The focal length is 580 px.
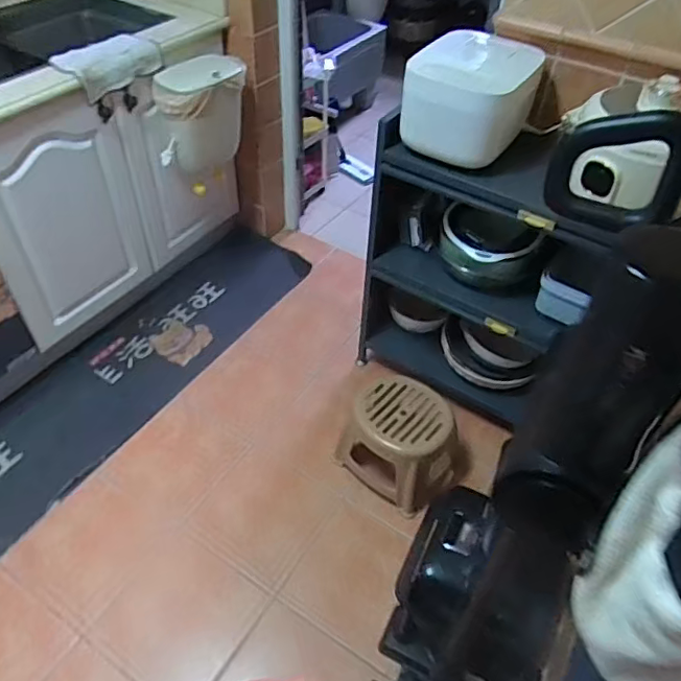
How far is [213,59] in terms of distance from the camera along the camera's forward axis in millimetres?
1495

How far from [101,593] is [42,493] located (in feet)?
1.033

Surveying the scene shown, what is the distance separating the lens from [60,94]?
1289 mm

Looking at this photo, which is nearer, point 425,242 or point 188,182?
point 425,242

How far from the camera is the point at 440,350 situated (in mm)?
1599

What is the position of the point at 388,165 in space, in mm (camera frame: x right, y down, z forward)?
(104, -382, 1277)

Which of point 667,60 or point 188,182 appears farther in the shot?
point 188,182

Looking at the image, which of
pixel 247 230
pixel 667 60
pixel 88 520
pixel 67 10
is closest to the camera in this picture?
pixel 667 60

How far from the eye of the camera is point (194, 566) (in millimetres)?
1339

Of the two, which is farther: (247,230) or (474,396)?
(247,230)

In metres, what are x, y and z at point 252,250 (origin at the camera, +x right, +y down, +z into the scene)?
(-0.302, -0.309, 1.998)

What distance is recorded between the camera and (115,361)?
1714mm

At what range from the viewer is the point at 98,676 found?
3.915 ft

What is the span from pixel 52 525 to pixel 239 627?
0.527 meters

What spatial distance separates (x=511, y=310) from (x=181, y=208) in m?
1.028

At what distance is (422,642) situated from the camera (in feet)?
3.925

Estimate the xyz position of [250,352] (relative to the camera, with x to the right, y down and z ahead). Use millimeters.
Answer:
(-274, 36, 1770)

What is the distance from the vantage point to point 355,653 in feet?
4.055

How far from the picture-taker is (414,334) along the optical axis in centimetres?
161.3

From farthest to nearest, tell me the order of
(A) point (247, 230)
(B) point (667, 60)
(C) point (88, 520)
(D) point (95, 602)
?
(A) point (247, 230) → (C) point (88, 520) → (D) point (95, 602) → (B) point (667, 60)

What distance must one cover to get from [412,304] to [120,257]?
33.27 inches

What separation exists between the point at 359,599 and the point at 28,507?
2.735 ft

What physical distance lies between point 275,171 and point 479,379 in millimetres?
968
